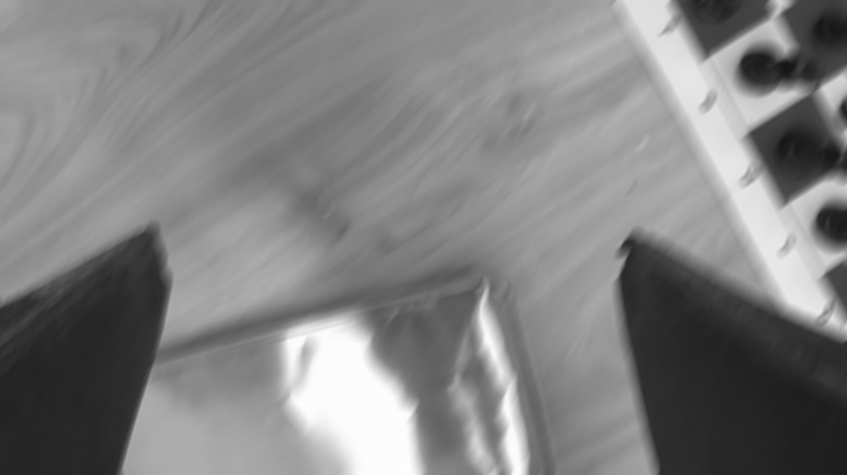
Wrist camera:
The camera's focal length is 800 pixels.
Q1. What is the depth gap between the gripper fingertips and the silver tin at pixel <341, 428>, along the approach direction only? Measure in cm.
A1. Approx. 4.4 cm.

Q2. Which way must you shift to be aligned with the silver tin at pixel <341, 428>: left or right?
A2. Left.

